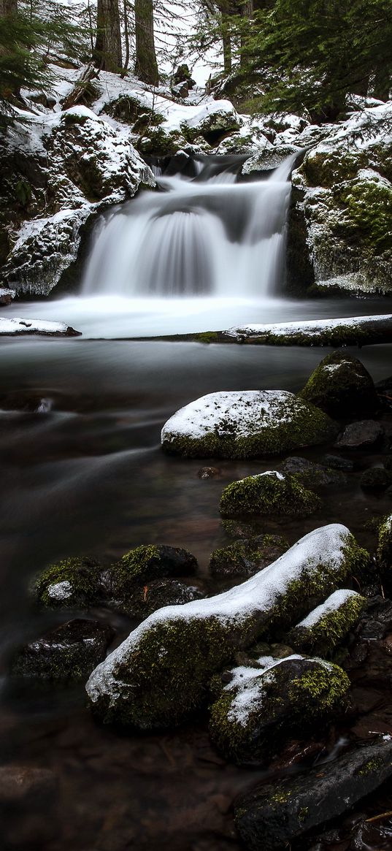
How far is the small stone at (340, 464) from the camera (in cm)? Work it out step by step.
Edges: (323, 458), (354, 467)
True size ≈ 26.5 cm
Apparent size = sqrt((354 - 323)^2 + (467 - 458)^2) = 32 px
Focal length ≈ 570 px
Distance = focal length * true size / apparent size = 570 * 26.5 / 32 = 472.0 cm
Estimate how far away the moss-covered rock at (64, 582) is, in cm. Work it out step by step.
Edges: (33, 586), (103, 586)
True size ≈ 38.3 cm
Apparent size = 103 - 33 = 70 px
Distance = focal length * true size / apparent size = 570 * 38.3 / 70 = 311.9 cm
